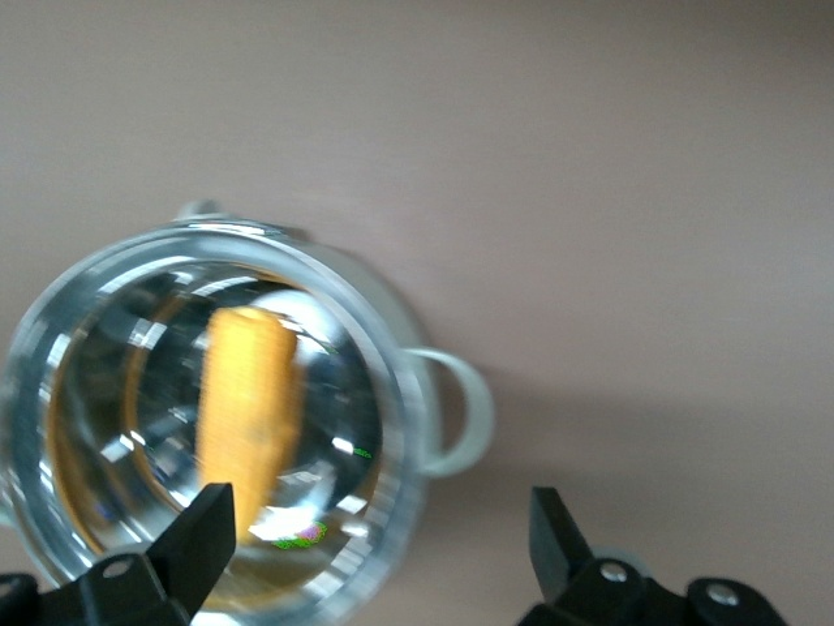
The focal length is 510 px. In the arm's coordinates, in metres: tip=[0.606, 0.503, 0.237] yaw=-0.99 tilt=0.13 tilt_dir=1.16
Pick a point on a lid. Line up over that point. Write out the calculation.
Lid: at (106, 378)
Going straight down, the gripper lands at: (411, 425)
Error right in the image ≈ -0.200 m
Error up in the image ≈ 0.019 m
Image right, in the arm's axes = (cos(yaw), sin(yaw)) = (cos(-0.99), sin(-0.99)) = (0.549, -0.836)
Image up, in the arm's axes = (-sin(yaw), cos(yaw)) = (0.836, 0.549)
Move = error right × image right + error up × image up = -0.200 × (0.549, -0.836) + 0.019 × (0.836, 0.549) = (-0.094, 0.178) m
New position = tip + move = (0.606, 0.503) + (-0.094, 0.178) = (0.512, 0.681) m
Distance to move = √((-0.094)² + 0.178²) = 0.201 m
Lined up before moving (within 0.02 m)? 0.201 ≥ 0.02, so no
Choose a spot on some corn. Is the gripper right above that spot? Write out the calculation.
Corn: at (250, 411)
Going straight down, the gripper lands at: (411, 425)
Error right in the image ≈ -0.103 m
Error up in the image ≈ 0.000 m
Image right, in the arm's axes = (cos(yaw), sin(yaw)) = (cos(-0.99), sin(-0.99)) = (0.549, -0.836)
Image up, in the arm's axes = (-sin(yaw), cos(yaw)) = (0.836, 0.549)
Move = error right × image right + error up × image up = -0.103 × (0.549, -0.836) + 0.000 × (0.836, 0.549) = (-0.057, 0.086) m
New position = tip + move = (0.606, 0.503) + (-0.057, 0.086) = (0.549, 0.589) m
Distance to move = √((-0.057)² + 0.086²) = 0.103 m
Lined up (within 0.02 m)? 0.103 ≥ 0.02, so no
